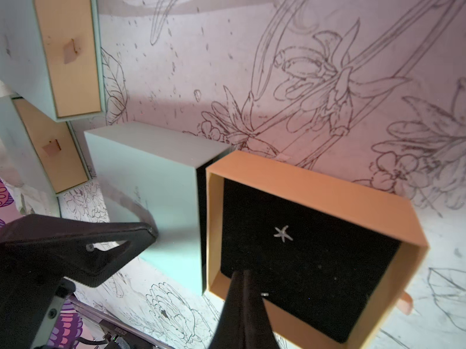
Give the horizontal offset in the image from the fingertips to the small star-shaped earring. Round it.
2 cm right.

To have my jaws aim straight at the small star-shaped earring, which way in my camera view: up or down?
Up.

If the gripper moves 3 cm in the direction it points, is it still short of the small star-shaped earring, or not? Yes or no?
No.

